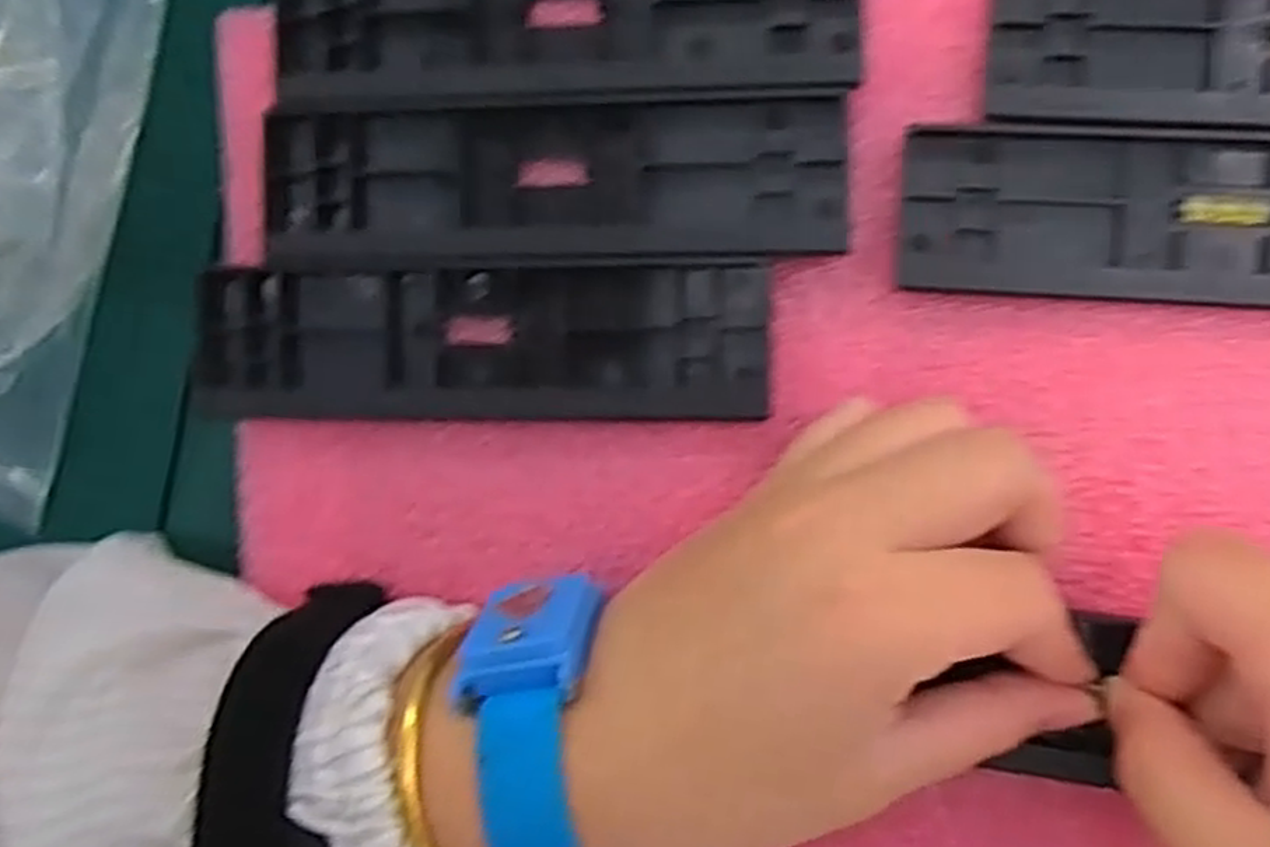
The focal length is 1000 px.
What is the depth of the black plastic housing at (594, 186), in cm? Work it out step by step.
Endpoints: (266, 175), (849, 175)
Actual size ~ 15.7 cm
Size in the image = 849 - 266 = 583 px
Distance = focal length * actual size / size in the image = 1000 * 15.7 / 583 = 26.9 cm
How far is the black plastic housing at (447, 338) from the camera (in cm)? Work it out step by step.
Endpoints: (198, 338), (768, 338)
Actual size ~ 15.6 cm
Size in the image = 768 - 198 = 570 px
Distance = focal length * actual size / size in the image = 1000 * 15.6 / 570 = 27.4 cm
